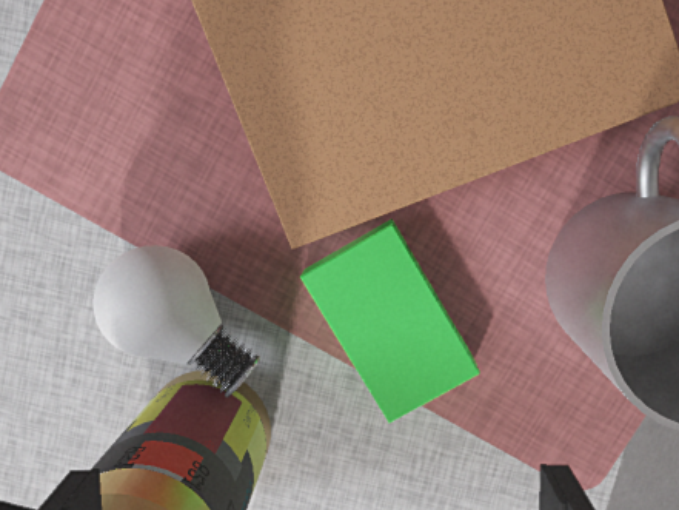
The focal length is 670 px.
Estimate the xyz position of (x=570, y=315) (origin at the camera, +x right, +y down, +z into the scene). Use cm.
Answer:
(10.5, 2.7, 30.0)

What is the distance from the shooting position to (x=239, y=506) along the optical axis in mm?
290

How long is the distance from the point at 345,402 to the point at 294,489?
5.7 cm

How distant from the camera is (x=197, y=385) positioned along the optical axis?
1.120 feet

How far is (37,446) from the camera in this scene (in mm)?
378

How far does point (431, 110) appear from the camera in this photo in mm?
296

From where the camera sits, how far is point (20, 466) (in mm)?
381

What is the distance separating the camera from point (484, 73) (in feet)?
0.956

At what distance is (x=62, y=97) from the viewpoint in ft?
1.125

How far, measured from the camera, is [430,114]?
0.296 meters

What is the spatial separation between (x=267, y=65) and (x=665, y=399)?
22.8cm

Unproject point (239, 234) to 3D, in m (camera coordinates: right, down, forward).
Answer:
(-0.052, -0.011, 0.350)

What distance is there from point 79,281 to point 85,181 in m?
0.053
